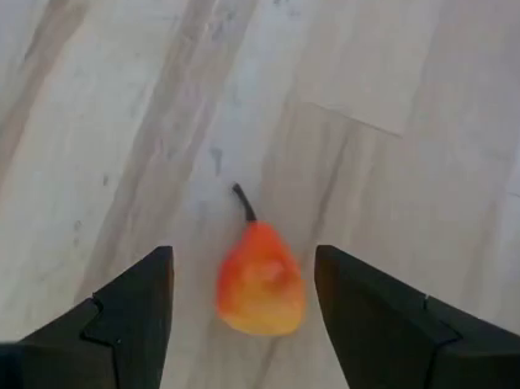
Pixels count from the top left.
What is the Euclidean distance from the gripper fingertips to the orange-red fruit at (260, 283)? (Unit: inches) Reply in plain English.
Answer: Straight-line range from the fingertips to the orange-red fruit at (260, 283): 0.5 in.
